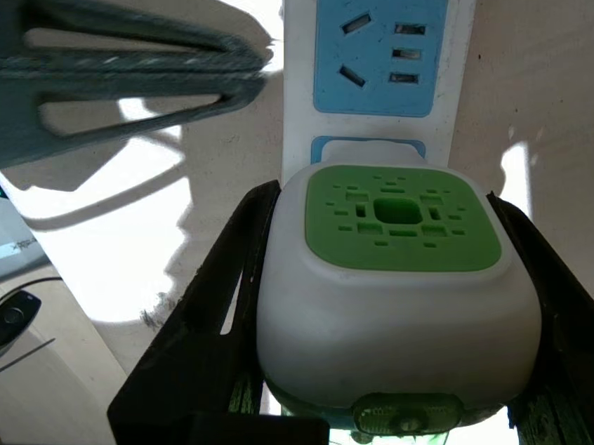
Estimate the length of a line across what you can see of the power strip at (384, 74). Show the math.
True span ~ 6.1 cm
Edge pixels: (284, 74), (463, 74)
Span in the image = 463 - 284 = 179 px
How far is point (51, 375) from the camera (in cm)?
124.8
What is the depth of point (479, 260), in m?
0.080
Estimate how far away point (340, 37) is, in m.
0.144
